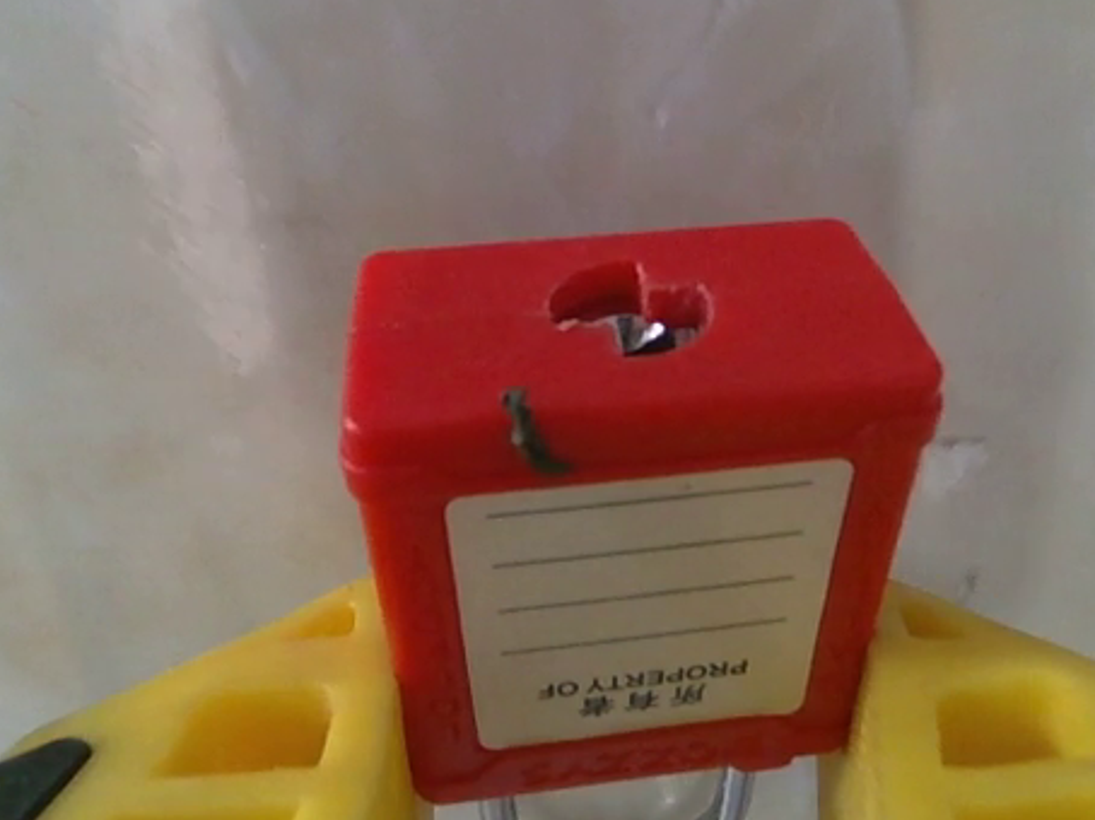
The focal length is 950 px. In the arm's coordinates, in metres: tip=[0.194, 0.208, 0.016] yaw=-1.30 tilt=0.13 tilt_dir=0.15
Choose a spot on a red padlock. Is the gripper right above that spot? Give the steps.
Red padlock: pixel (637, 490)
Going straight down, the gripper lands at: (593, 581)
Error right in the image: about 0.002 m
Error up in the image: about 0.031 m
Image right, in the arm's axes = (cos(yaw), sin(yaw)) = (cos(-1.30), sin(-1.30)) = (0.267, -0.964)
Image up, in the arm's axes = (-sin(yaw), cos(yaw)) = (0.964, 0.267)
Move = error right * image right + error up * image up = 0.002 * (0.267, -0.964) + 0.031 * (0.964, 0.267) = (0.030, 0.006) m
Goal = tip + move = (0.194, 0.208) + (0.030, 0.006) = (0.224, 0.214) m
Distance to move = sqrt(0.030^2 + 0.006^2) = 0.031 m
Lined up (within 0.02 m)? 0.031 >= 0.02, so no
